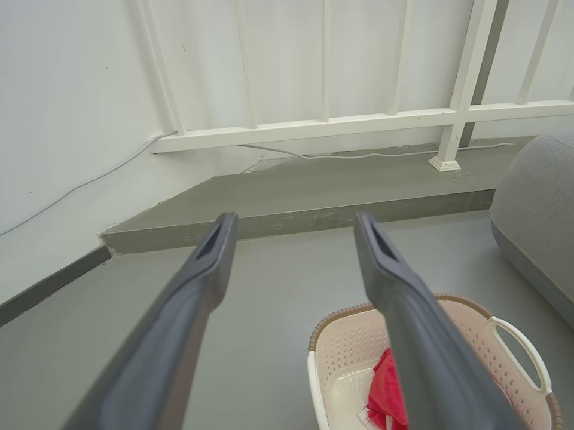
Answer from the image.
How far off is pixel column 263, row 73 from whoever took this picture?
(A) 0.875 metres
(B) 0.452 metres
A

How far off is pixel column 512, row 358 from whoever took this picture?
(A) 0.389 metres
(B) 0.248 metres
A

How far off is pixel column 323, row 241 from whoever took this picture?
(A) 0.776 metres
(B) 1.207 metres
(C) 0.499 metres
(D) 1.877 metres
A

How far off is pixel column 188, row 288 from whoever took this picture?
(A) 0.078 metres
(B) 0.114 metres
A

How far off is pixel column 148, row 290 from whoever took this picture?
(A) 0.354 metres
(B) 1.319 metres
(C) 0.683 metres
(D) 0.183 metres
C

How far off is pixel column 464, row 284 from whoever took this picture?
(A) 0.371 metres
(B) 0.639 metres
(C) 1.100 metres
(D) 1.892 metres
B

